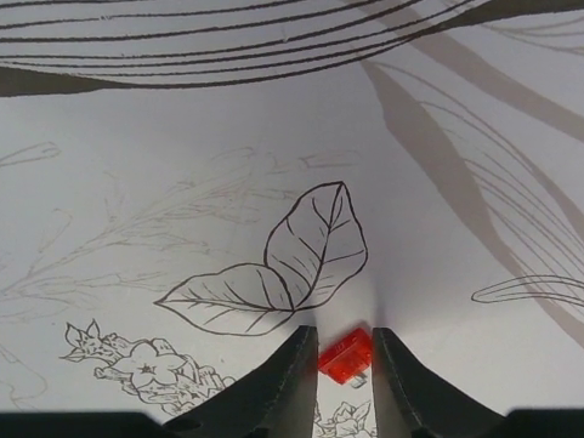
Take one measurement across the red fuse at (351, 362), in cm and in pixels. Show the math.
Actual size ~ 1.3 cm
Endpoints: (337, 343), (359, 374)
Size in the image = sqrt((359 - 337)**2 + (374 - 343)**2) = 38 px
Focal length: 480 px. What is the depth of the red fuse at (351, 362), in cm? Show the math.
Depth = focal length * actual size / size in the image = 480 * 1.3 / 38 = 16.4 cm
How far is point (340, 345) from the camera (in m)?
0.154
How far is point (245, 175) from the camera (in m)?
0.126
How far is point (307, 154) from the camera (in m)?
0.124
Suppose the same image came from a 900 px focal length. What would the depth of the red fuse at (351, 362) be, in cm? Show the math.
Depth = focal length * actual size / size in the image = 900 * 1.3 / 38 = 30.8 cm
